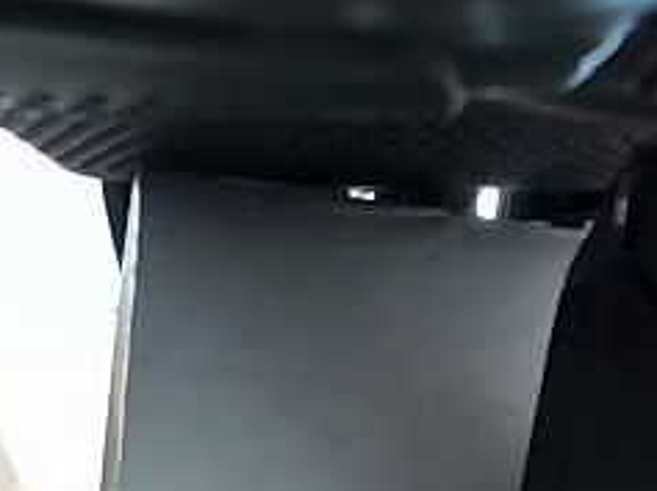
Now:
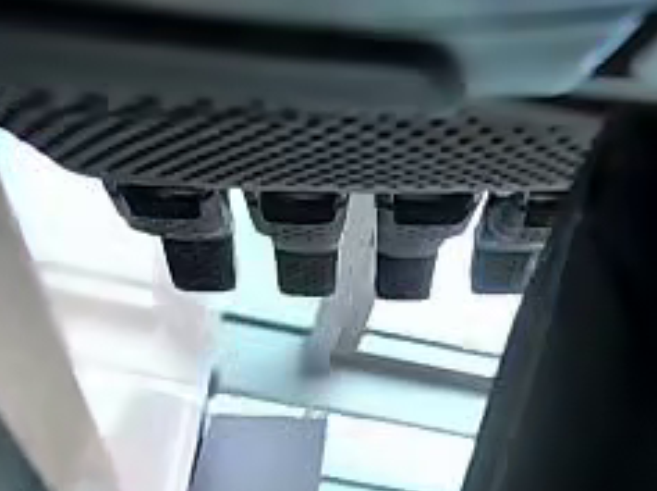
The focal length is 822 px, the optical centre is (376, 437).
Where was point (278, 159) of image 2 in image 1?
on the gripper
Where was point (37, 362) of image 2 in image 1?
out of view
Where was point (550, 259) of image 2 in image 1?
on the gripper
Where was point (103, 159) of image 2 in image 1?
on the gripper
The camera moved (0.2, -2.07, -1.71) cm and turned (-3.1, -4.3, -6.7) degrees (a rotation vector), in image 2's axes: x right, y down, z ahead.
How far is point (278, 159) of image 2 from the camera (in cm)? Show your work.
Same point in image 1: it moves with the camera, so can't triangulate
Depth: about 8.0 cm
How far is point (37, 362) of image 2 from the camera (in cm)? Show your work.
Same point in image 1: out of view, so can't triangulate
Depth: about 29.2 cm
